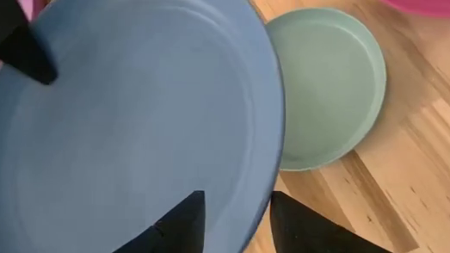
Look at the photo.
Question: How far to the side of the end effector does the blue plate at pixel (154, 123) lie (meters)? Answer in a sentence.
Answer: For the fingers to line up with the blue plate at pixel (154, 123), the hand should shift 0.048m to the left.

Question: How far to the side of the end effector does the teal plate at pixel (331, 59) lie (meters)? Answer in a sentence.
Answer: For the fingers to line up with the teal plate at pixel (331, 59), the hand should shift 0.120m to the right.

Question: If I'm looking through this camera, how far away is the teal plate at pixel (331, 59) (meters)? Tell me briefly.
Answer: The teal plate at pixel (331, 59) sits 0.314m from the camera.

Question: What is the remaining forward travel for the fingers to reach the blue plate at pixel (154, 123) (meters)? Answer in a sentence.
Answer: The forward offset of the blue plate at pixel (154, 123) from the gripper's fingertips along the gripper's pointing direction is 0.070m.

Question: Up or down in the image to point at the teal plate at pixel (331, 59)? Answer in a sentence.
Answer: In my own camera frame, to point at the teal plate at pixel (331, 59) I have to go up.

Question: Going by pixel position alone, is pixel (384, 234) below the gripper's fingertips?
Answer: Yes.

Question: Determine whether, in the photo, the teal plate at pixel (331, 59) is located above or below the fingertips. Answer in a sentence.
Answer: The teal plate at pixel (331, 59) appears above the fingertips in the photo.

